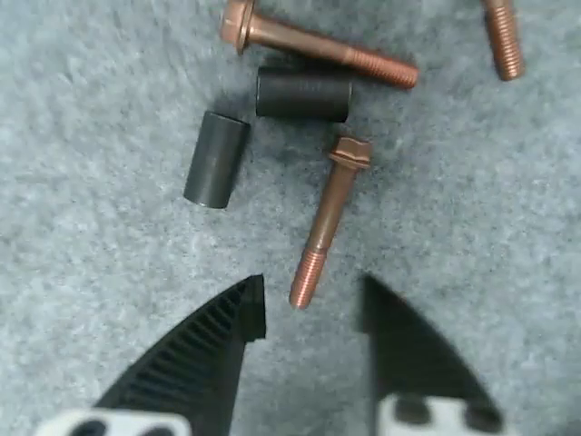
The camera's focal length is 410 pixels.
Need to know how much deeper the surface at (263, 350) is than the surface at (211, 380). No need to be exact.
Approximately 4 inches
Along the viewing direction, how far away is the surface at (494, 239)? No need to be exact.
Approximately 7 inches
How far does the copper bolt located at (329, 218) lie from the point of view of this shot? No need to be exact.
Approximately 6 inches
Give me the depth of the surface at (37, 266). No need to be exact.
Approximately 7 inches
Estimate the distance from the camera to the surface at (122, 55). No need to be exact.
Approximately 6 inches
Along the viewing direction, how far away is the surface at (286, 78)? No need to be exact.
Approximately 6 inches
